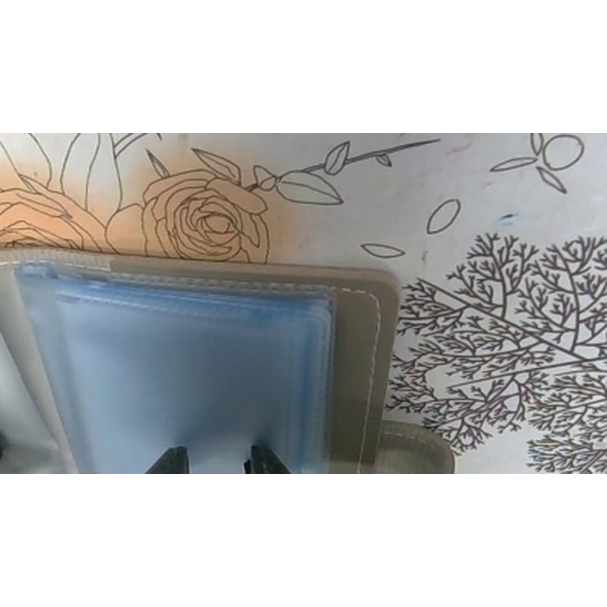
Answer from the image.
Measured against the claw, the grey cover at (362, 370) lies right.
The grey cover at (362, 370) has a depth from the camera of 131 millimetres.
